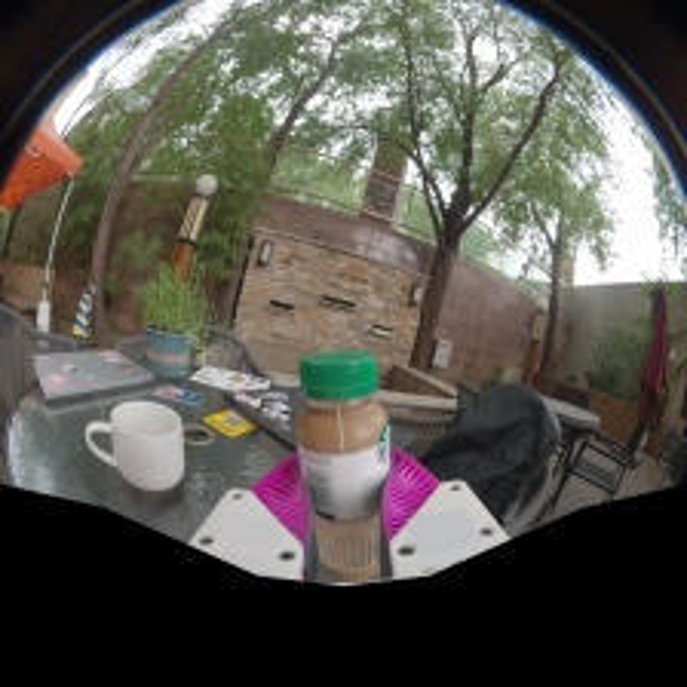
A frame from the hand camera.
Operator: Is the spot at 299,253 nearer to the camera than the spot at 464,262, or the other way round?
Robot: The spot at 299,253
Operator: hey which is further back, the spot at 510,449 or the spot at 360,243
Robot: The spot at 360,243
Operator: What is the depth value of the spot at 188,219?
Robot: 6.8 ft
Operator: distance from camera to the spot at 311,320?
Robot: 11.1 ft
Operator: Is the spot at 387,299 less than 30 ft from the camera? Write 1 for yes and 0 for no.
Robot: 1
